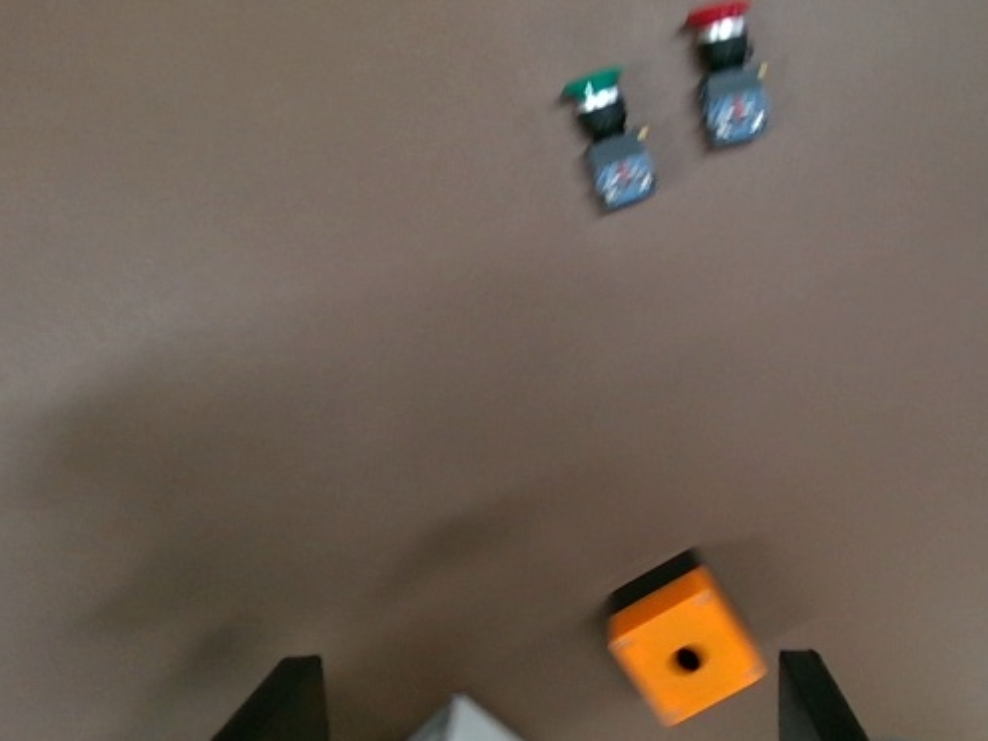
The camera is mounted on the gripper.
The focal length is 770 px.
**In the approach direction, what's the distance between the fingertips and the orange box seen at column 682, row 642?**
Around 32.6 cm forward.

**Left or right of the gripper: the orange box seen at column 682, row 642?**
Easy: right.

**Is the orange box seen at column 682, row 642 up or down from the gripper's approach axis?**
Move the gripper down.

